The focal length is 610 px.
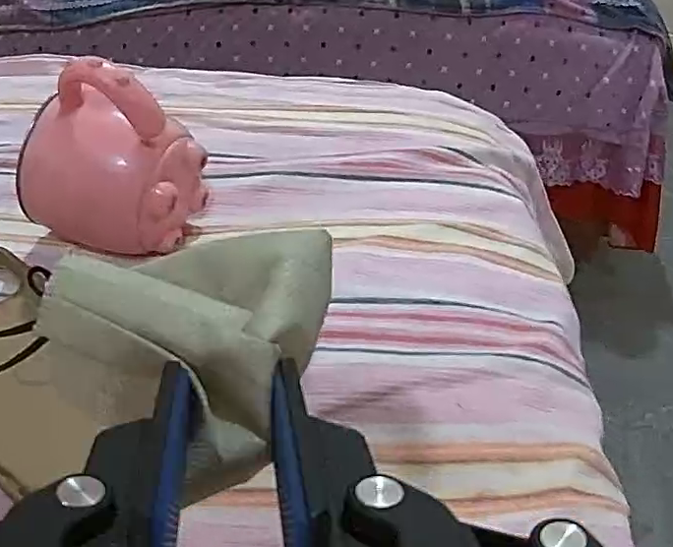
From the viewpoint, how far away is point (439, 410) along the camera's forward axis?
21.0cm

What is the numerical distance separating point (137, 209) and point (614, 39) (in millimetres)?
770

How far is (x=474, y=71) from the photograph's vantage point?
2.647 ft

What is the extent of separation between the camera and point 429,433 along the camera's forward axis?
8.04 inches

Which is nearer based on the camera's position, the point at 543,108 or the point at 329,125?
the point at 329,125

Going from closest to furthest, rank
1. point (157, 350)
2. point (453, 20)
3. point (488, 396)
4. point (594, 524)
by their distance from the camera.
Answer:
point (157, 350) → point (594, 524) → point (488, 396) → point (453, 20)

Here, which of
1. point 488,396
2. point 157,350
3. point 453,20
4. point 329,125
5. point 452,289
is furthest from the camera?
point 453,20

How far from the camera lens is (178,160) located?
0.258 meters

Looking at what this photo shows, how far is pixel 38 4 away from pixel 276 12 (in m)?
0.386

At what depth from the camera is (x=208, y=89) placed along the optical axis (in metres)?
0.407

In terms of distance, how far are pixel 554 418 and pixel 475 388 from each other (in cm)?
3.3

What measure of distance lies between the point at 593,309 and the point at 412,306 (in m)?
0.883

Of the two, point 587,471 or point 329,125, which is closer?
point 587,471

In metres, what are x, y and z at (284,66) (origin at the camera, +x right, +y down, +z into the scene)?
(-0.068, -0.294, 0.827)

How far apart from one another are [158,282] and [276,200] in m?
0.183

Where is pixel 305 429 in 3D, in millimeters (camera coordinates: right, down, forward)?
(-4, 25, 96)

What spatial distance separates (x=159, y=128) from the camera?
244mm

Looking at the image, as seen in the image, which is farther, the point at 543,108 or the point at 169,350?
the point at 543,108

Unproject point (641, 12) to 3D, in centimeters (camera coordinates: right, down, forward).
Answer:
(47.7, -37.1, 77.1)

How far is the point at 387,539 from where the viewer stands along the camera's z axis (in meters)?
0.073

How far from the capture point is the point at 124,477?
0.262 feet

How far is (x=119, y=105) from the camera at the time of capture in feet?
0.757

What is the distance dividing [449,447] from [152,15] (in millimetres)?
784
